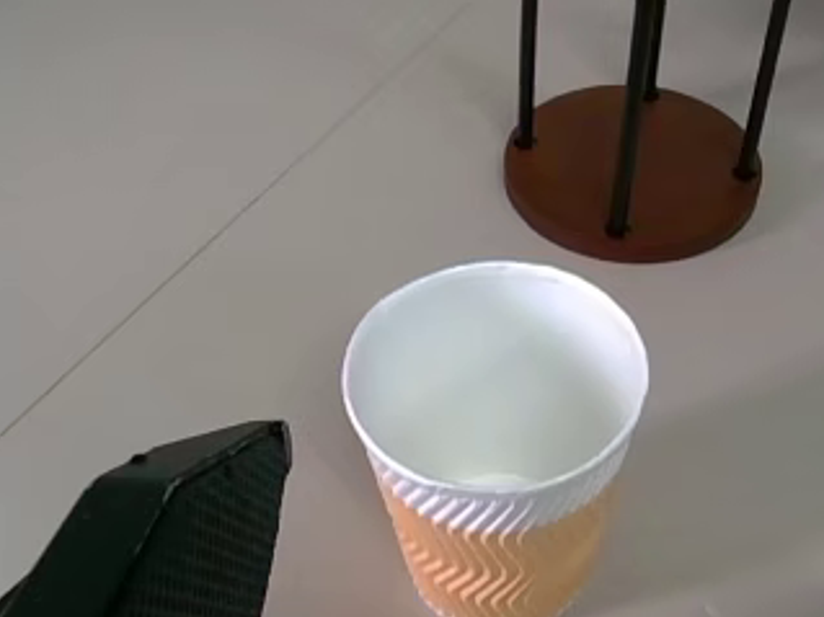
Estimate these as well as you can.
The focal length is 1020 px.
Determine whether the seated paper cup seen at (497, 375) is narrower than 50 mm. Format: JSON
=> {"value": false}
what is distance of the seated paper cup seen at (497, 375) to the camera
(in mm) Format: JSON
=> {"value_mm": 277}
